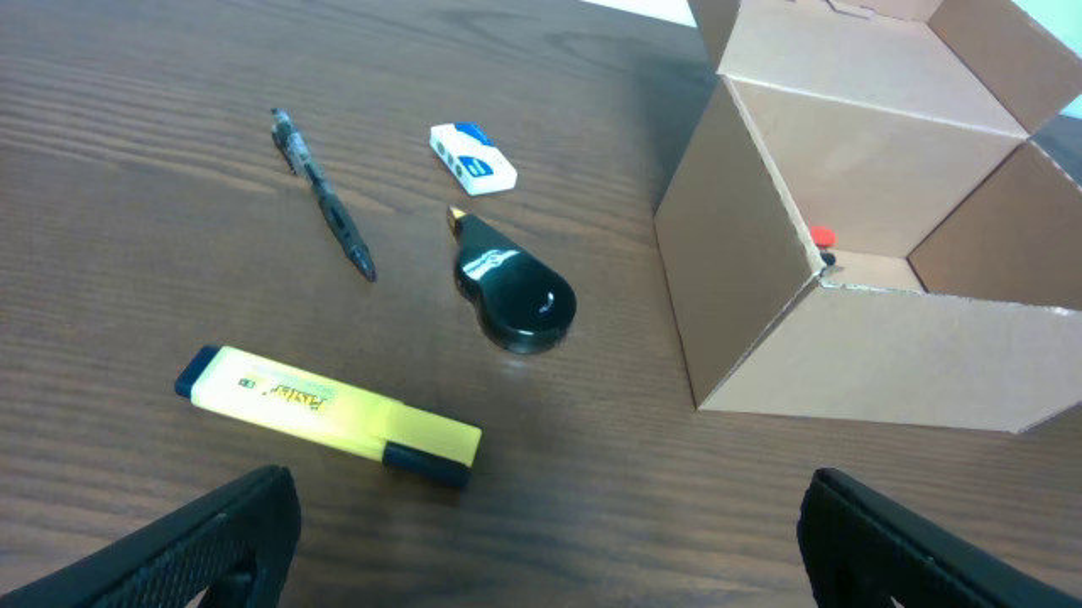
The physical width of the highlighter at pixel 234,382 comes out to 0.02 meters.
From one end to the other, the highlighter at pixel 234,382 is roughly 0.11 meters.
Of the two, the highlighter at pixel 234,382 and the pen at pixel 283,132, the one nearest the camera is the highlighter.
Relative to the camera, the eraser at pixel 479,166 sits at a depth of 0.32 meters.
